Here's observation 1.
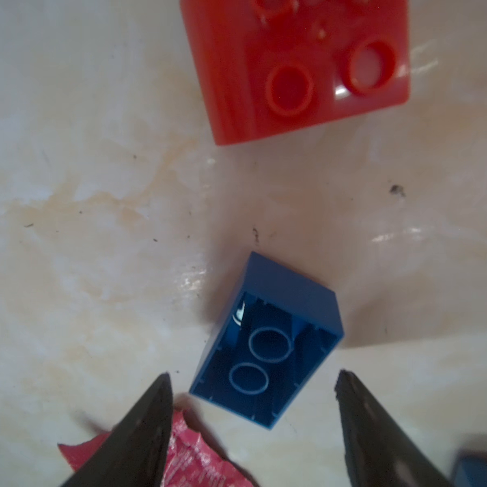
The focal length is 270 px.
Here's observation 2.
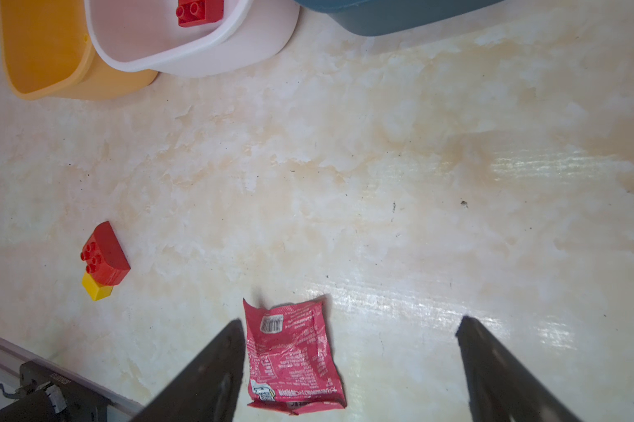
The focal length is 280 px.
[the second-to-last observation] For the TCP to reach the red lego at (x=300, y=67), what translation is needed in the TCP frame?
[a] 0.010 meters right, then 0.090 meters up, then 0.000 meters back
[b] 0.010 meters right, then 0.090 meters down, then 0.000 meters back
[a] 0.010 meters right, then 0.090 meters up, then 0.000 meters back

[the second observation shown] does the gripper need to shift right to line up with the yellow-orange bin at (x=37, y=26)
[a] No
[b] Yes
[a] No

